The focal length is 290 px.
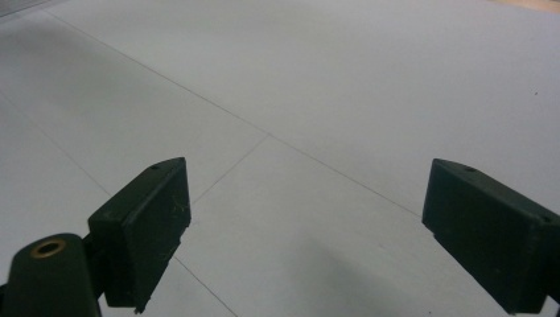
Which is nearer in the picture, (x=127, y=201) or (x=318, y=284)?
(x=127, y=201)

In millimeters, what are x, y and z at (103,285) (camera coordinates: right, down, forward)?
(-40, 29, 65)

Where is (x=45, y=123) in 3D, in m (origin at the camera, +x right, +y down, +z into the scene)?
(-0.168, -0.025, 0.205)

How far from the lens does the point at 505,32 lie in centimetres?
27.2

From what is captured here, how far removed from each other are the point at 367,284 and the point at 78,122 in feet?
0.711

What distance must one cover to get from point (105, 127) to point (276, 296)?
16.5 cm

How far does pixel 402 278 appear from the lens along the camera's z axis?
132 millimetres

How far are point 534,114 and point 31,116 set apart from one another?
14.25 inches

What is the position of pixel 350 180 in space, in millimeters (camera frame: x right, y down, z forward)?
(42, 13, 168)

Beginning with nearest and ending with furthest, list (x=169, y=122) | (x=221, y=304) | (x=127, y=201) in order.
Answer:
(x=127, y=201), (x=221, y=304), (x=169, y=122)

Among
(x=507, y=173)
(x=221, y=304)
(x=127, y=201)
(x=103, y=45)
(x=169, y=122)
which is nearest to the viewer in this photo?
(x=127, y=201)

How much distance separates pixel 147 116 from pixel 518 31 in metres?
0.343

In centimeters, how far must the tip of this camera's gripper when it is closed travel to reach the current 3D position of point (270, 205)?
5.2

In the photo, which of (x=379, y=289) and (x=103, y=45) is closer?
(x=379, y=289)

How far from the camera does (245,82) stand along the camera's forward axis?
0.231 metres

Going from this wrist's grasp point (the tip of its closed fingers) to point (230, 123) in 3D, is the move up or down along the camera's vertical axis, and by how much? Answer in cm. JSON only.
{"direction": "up", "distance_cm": 3.1}

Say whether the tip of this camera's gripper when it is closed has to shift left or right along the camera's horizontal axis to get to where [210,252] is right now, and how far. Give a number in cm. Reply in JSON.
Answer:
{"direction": "left", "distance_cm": 4.3}

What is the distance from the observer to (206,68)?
0.802ft

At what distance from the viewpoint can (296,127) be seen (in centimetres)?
19.7

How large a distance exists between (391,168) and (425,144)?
3.3 centimetres

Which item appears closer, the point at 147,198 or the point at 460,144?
the point at 147,198

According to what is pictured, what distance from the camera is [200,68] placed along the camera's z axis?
0.245 m

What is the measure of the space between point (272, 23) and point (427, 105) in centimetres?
17.4

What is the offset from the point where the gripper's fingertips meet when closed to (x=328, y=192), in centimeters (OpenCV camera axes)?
(1.9, 1.3, 5.1)

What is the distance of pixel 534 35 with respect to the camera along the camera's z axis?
0.267m

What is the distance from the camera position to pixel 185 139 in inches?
7.56

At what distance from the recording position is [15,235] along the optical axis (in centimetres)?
15.1
